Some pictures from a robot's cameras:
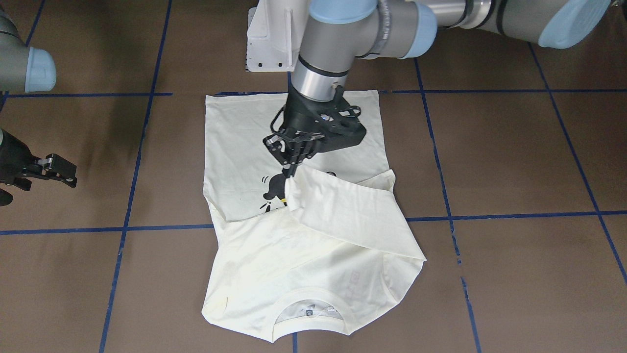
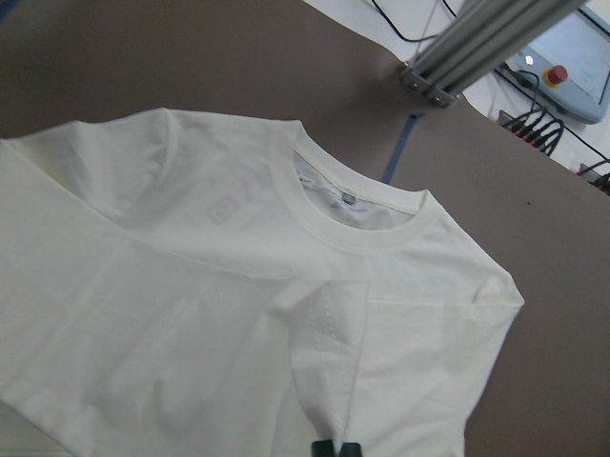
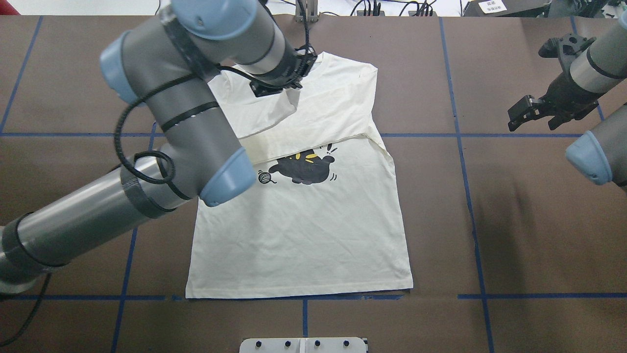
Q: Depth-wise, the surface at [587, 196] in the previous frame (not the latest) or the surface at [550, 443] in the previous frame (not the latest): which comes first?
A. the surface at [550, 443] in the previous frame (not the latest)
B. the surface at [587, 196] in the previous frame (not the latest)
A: A
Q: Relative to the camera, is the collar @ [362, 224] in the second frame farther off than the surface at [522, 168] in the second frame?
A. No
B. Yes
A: A
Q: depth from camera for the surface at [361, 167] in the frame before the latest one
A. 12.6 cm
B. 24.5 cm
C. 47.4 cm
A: C
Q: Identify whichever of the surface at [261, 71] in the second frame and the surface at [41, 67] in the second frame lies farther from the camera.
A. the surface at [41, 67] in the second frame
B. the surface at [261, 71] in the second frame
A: B
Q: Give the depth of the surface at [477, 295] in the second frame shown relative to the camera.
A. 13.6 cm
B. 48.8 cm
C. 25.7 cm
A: B
